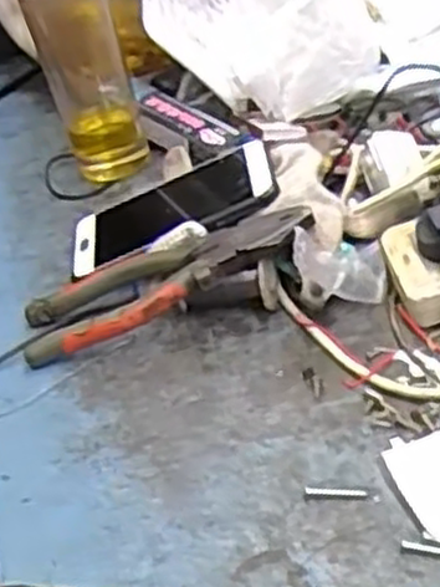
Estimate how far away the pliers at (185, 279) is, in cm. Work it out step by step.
Edge pixels: (23, 349), (290, 237)
Physical size parallel to the image plane ≈ 18.5 cm
Apparent size = √((290 - 23)² + (349 - 237)²) = 290 px
Focal length ≈ 910 px
Depth = focal length · physical size / apparent size = 910 · 18.5 / 290 = 58.1 cm
